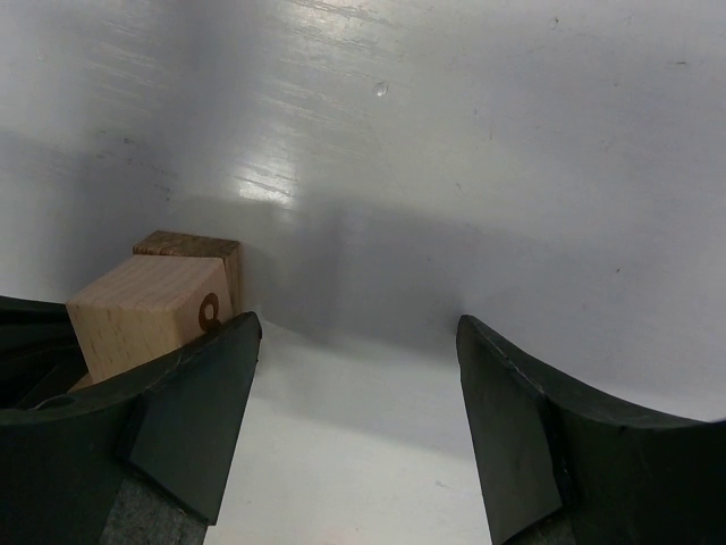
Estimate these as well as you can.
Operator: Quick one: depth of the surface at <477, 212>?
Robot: roughly 0.132m
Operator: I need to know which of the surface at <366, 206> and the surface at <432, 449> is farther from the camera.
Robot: the surface at <432, 449>
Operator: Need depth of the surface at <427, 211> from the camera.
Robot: roughly 0.134m
